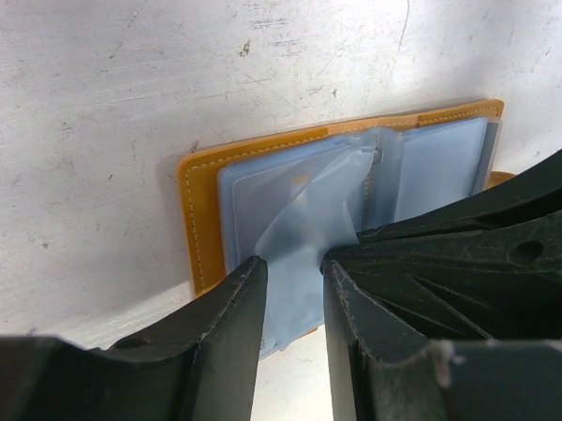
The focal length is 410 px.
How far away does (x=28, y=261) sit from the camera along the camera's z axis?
4.81 inches

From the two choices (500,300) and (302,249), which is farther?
(302,249)

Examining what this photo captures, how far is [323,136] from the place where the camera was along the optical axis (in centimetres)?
15.2

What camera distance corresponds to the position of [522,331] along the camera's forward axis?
13.3cm

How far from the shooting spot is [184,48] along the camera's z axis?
0.117 m

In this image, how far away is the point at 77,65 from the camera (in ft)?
0.349

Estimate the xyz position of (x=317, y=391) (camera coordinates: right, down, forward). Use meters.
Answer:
(0.021, 0.107, 0.234)

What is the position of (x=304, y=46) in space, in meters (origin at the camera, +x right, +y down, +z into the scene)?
(0.008, -0.054, 0.134)

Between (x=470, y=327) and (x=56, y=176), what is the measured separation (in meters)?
0.142

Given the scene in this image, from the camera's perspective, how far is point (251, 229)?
5.80 inches

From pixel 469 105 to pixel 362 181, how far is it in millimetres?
68

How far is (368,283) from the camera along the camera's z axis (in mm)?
161

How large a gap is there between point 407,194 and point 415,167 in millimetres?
12

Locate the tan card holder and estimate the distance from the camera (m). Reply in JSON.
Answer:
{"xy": [196, 207], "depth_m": 0.136}

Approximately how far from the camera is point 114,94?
0.373 feet

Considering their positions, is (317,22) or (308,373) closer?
(317,22)

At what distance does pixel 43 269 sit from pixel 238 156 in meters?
0.069

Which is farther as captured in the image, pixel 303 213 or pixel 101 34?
pixel 303 213
